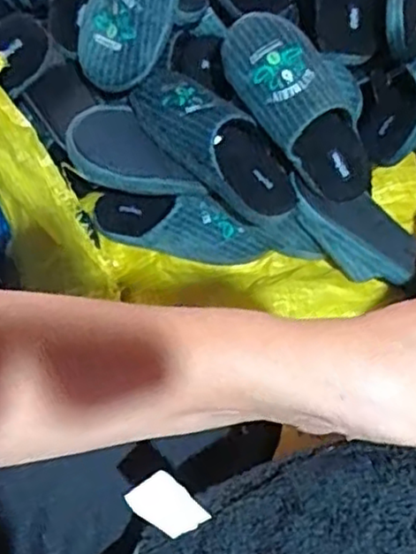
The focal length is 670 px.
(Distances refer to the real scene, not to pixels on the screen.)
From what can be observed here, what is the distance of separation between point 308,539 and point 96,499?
14.6cm

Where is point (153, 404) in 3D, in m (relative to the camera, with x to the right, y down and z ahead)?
(-0.024, 0.056, 0.292)

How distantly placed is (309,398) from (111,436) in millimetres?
96

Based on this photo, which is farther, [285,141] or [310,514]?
[285,141]

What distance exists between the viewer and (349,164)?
86.1 centimetres

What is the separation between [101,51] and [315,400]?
695 mm

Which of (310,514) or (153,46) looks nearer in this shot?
(310,514)

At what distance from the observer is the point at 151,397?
0.952 ft

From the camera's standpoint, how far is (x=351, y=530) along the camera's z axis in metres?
0.31

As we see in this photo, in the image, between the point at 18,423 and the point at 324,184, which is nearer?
the point at 18,423

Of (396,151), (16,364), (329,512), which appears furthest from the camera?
(396,151)

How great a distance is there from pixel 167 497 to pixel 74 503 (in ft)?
0.27

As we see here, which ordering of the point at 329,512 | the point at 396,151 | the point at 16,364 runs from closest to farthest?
the point at 16,364, the point at 329,512, the point at 396,151

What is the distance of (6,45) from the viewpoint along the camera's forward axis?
0.95 m

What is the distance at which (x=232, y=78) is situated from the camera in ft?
2.76

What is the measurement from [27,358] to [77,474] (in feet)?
0.50

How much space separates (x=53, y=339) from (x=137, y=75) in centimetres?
63.8

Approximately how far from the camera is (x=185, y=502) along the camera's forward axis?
1.170 ft

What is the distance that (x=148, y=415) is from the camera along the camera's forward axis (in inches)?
11.71

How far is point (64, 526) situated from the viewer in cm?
40.2

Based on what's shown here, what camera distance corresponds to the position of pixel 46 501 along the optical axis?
0.41m

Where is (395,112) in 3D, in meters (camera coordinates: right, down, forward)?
(0.264, -0.230, 0.939)

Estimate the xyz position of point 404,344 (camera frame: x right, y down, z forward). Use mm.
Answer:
(84, 29, 278)
